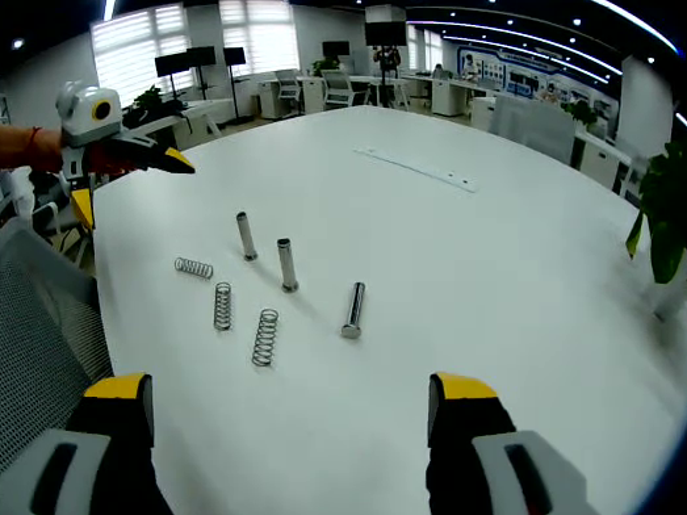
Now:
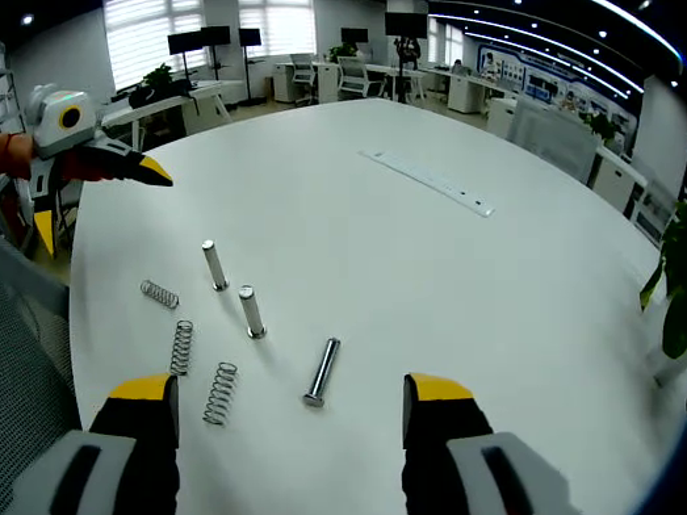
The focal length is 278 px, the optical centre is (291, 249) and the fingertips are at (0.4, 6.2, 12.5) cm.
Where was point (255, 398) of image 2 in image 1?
[296, 339]
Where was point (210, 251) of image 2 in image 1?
[242, 218]
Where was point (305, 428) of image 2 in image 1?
[346, 357]
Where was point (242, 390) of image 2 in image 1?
[283, 334]
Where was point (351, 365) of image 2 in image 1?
[376, 304]
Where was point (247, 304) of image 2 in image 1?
[284, 254]
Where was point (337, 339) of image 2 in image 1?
[362, 283]
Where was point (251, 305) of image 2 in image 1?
[287, 256]
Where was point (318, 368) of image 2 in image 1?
[350, 305]
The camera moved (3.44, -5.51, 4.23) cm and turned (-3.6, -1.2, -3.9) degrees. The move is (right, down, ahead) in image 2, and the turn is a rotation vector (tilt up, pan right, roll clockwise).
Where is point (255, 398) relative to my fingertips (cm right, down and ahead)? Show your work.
In image 1: (296, 339)
Lens distortion: too large to triangulate
Estimated depth ≈ 19.7 cm
Right of the camera ≈ -2.8 cm
Down from the camera ≈ 11.9 cm
From the fingertips = (right, down, depth) - fingertips = (-2.8, 11.9, 19.7) - (0.4, 6.2, 12.5) = (-3.2, 5.7, 7.2) cm
Between the fingers? no
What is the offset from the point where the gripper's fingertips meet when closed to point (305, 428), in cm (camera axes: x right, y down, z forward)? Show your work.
In image 1: (346, 357)
Lens distortion: too large to triangulate
Estimated depth ≈ 17.6 cm
Right of the camera ≈ 1.1 cm
Down from the camera ≈ 13.4 cm
From the fingertips = (right, down, depth) - fingertips = (1.1, 13.4, 17.6) - (0.4, 6.2, 12.5) = (0.7, 7.2, 5.1) cm
Between the fingers? no
